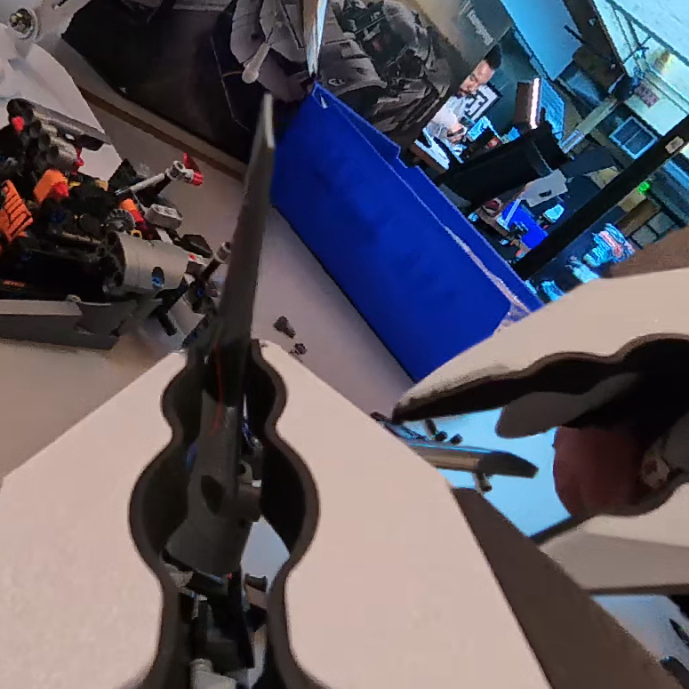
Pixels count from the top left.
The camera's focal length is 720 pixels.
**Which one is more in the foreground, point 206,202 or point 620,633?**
point 620,633

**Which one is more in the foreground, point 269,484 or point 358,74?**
point 269,484

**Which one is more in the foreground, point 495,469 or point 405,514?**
point 405,514

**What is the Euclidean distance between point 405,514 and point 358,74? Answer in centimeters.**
71.2

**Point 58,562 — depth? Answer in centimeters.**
7.6

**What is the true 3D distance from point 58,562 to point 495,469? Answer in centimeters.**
14.6

